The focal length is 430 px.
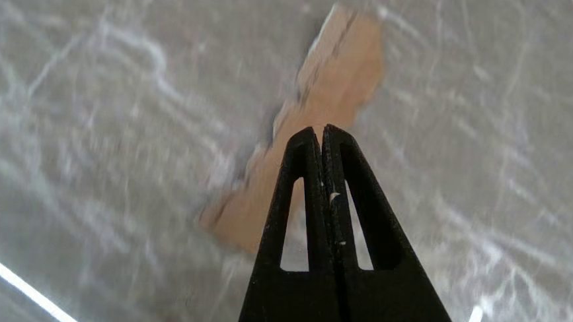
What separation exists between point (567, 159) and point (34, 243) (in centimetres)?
24.6

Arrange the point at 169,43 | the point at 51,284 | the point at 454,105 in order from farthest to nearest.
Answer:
the point at 454,105
the point at 169,43
the point at 51,284

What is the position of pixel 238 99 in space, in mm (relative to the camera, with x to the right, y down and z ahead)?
(-20, -26, 179)

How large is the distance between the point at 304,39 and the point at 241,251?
4.07 inches

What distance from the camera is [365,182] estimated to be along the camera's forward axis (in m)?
0.101

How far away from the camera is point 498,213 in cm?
19.7

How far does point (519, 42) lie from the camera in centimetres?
24.6

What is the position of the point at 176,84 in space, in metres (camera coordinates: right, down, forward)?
(-0.045, -0.031, 0.174)

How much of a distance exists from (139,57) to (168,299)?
0.314ft

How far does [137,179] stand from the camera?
15.5cm

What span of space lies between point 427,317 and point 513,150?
0.174m

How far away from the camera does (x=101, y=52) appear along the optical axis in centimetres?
16.9

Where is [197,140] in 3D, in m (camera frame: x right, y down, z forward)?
(-0.035, -0.008, 0.167)

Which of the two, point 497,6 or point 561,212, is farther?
point 497,6

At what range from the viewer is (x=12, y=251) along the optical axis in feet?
0.444

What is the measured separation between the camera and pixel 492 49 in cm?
23.7

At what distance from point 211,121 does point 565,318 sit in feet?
0.573

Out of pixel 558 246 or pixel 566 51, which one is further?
pixel 566 51

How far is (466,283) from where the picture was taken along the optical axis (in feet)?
0.586

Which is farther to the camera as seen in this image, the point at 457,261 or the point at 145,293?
the point at 457,261

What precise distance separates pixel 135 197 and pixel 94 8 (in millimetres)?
84

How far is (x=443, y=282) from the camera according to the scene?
175 mm

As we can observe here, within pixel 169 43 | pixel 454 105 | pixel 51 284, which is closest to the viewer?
pixel 51 284
